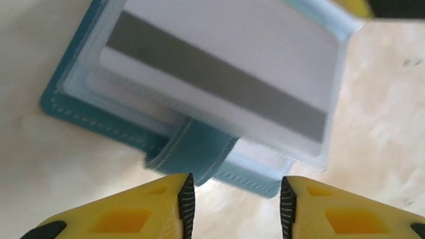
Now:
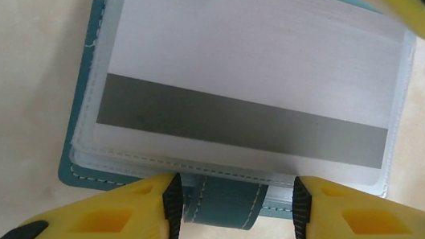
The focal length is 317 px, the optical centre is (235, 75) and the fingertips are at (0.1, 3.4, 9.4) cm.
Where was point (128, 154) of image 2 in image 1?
[126, 81]
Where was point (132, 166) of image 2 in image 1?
[121, 95]
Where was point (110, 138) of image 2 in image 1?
[114, 62]
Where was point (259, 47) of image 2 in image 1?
[240, 26]
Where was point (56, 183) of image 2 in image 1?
[31, 113]
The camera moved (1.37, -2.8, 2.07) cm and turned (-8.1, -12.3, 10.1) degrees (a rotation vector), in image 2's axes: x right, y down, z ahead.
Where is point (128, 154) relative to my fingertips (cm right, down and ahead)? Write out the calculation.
Match in image 1: (126, 81)
Lens distortion: small
With the camera's turn undone = (126, 81) rotated by (8.1, 12.3, -10.1) degrees = (196, 49)
Parallax in y = 49 - 154 = -105 px
Pixels from centre = 49 - 75 = -26 px
Depth = (focal length * move down - pixels from centre * move ahead) / parallax = (317 * (-2.8) - (-26) * 2.07) / (-105) = (-887.6 - (-53.82)) / (-105) = -833.78 / (-105) = 7.9 cm
Right of the camera = (x - centre x) * depth / focal length = (128 - 235) * 7.9 / 317 = -2.7 cm
Down from the camera = (y - centre y) * depth / focal length = (154 - 75) * 7.9 / 317 = 2.0 cm
From the fingertips = (right, down, depth) - fingertips = (-2.7, 2.0, 7.9) - (0.1, 3.4, 9.4) = (-2.8, -1.4, -1.5) cm
Would closing now pinch that exact spot? no
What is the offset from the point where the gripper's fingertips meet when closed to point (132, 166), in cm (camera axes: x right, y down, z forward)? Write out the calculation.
Match in image 1: (121, 95)
Lens distortion: small
With the camera's turn undone = (121, 95) rotated by (8.1, 12.3, -10.1) degrees = (194, 63)
Parallax in y = 63 - 166 = -103 px
Pixels from centre = 63 - 75 = -12 px
Depth = (focal length * move down - pixels from centre * move ahead) / parallax = (317 * (-2.8) - (-12) * 2.07) / (-103) = (-887.6 - (-24.84)) / (-103) = -862.76 / (-103) = 8.4 cm
Right of the camera = (x - centre x) * depth / focal length = (132 - 235) * 8.4 / 317 = -2.7 cm
Down from the camera = (y - centre y) * depth / focal length = (166 - 75) * 8.4 / 317 = 2.4 cm
From the fingertips = (right, down, depth) - fingertips = (-2.7, 2.4, 8.4) - (0.1, 3.4, 9.4) = (-2.8, -1.0, -1.0) cm
Would closing now pinch that exact spot? maybe
